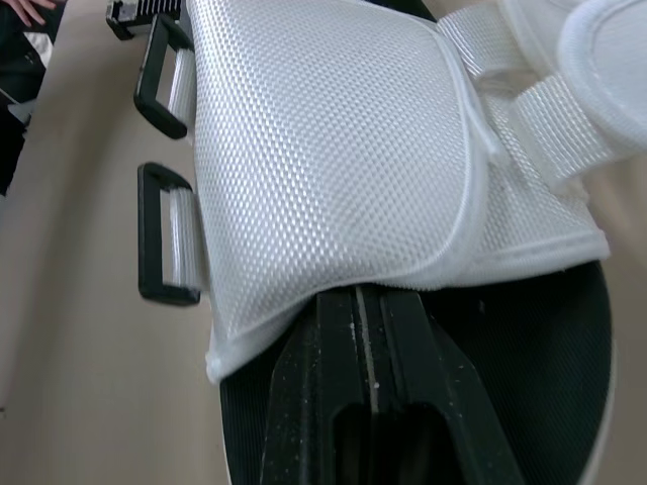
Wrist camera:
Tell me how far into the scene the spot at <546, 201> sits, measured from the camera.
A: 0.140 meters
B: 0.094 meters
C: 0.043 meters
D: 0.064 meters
B

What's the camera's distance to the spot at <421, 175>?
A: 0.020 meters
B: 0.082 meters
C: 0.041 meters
B

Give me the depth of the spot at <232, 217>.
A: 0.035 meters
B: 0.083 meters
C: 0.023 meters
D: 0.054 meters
B

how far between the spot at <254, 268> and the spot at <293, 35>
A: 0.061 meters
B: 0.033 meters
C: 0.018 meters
A

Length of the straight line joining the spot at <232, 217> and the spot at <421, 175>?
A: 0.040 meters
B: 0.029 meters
A

